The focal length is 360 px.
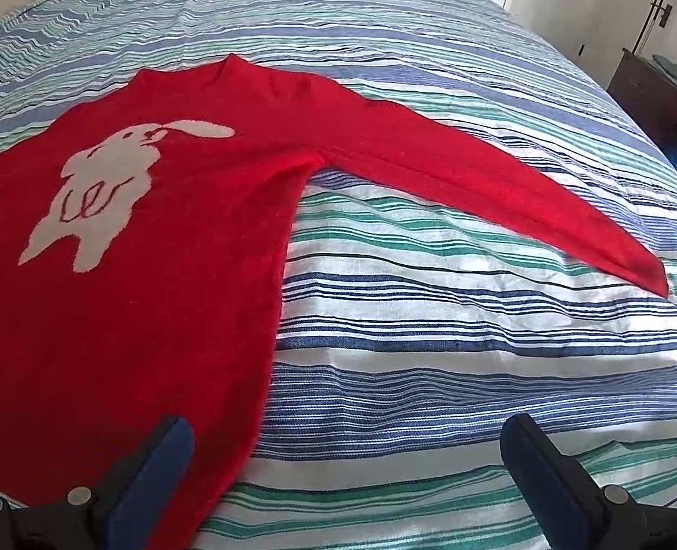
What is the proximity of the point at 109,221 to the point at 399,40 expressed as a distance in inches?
21.10

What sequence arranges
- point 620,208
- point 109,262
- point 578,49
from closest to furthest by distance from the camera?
point 109,262 → point 620,208 → point 578,49

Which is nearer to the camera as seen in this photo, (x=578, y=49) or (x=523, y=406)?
(x=523, y=406)

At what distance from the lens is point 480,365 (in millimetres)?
195

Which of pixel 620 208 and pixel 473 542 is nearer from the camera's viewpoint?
pixel 473 542

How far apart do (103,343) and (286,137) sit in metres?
0.234

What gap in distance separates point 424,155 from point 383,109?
84 mm

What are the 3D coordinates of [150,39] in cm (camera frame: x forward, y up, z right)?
(55.1, 48.9, -37.7)

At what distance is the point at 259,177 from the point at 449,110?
24.2 cm

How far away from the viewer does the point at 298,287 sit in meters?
0.217

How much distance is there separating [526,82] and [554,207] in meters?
0.353

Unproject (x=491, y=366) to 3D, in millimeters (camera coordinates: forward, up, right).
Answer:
(195, -52, 90)

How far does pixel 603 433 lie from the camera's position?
169 millimetres

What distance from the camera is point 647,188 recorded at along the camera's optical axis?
367mm

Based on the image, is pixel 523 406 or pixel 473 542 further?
pixel 523 406

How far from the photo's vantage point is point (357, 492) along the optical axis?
145mm

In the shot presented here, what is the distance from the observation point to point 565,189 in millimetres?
316

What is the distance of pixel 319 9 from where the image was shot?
64.4cm

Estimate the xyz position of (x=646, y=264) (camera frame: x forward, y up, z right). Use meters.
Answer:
(0.265, 0.021, 0.304)

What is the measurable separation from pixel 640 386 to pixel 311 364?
0.241 m

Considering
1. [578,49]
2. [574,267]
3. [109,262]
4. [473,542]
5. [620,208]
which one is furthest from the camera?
[578,49]

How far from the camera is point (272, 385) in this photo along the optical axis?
178 millimetres

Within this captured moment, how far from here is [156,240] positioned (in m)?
0.230
